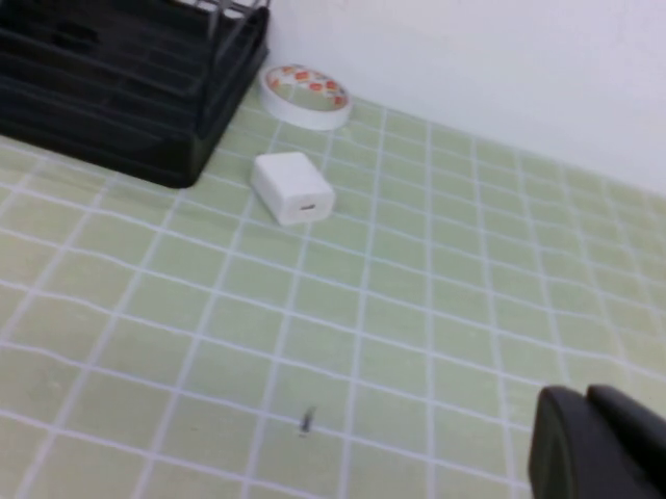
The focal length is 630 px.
How far is point [514, 72] to the tape roll near [304, 94]? I need it in inches.
Somewhere around 8.8 in.
What's the camera's distance to point [24, 458]? I need it in inches.
About 12.0 in.
How far is point [107, 315] away from point [46, 193]? I need it in inches.
I'd say 4.7 in.
